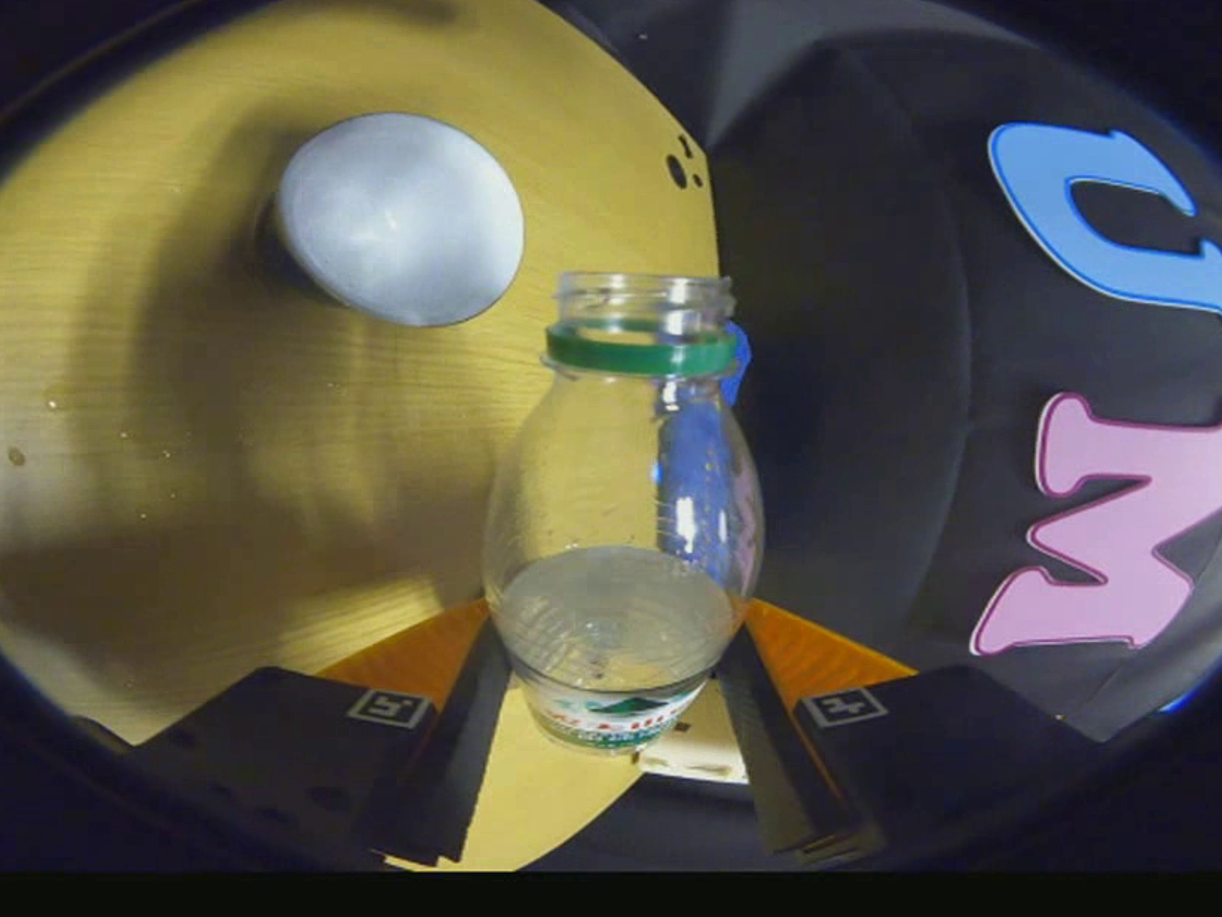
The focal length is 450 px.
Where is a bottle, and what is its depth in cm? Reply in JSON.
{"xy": [628, 501], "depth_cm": 8.7}
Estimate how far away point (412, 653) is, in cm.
9.8
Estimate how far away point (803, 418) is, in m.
0.444
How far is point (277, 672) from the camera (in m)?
0.067
